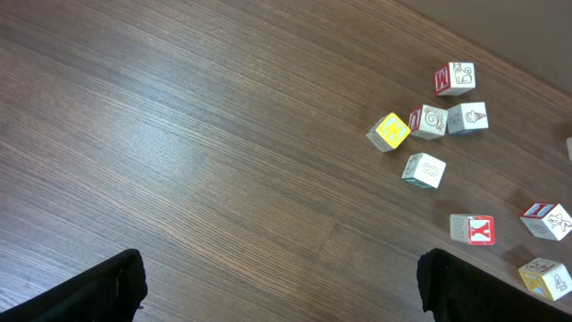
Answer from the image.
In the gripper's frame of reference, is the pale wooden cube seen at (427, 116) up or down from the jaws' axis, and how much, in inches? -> Down: 0.9 inches.
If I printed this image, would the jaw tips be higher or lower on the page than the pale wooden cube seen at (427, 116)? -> Lower.
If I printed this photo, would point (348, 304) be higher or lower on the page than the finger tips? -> Lower.
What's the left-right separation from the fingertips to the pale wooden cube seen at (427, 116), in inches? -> Right: 6.1 inches.
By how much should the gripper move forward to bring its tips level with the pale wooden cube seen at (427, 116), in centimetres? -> 23.8 centimetres.
